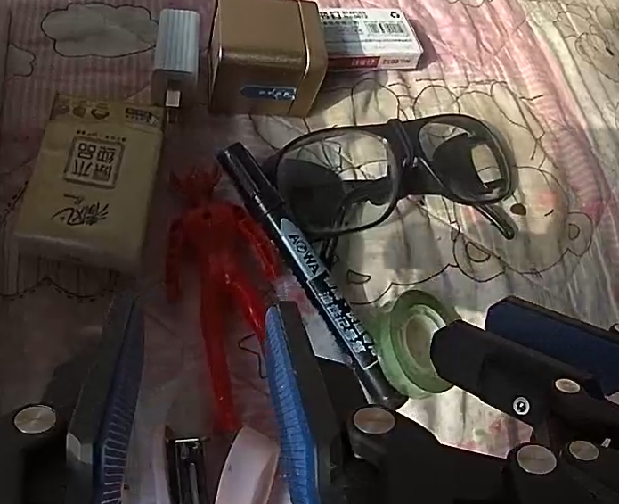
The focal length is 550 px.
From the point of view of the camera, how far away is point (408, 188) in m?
0.282

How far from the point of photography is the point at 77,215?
207 millimetres

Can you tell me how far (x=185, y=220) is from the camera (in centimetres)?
23.6

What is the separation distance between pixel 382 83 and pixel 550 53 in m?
0.161

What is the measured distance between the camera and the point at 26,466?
65 millimetres

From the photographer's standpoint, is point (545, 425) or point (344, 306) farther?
point (344, 306)

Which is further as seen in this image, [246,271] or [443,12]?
[443,12]

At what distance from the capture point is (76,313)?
0.215 metres

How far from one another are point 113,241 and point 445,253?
0.531ft

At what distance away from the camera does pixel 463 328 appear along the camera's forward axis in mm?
158

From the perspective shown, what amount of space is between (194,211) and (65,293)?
0.067 meters

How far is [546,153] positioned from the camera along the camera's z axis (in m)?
0.325

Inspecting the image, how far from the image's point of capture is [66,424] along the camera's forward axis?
0.248 feet

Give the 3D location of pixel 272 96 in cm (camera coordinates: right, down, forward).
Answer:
(-1.7, -7.6, 26.2)

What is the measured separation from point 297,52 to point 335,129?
0.053 metres

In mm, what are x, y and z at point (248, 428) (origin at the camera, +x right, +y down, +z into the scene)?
(-21, 67, 198)

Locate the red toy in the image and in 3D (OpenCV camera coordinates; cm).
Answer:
[216,261], at (-4.0, 0.4, 23.3)

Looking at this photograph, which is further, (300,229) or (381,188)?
(381,188)
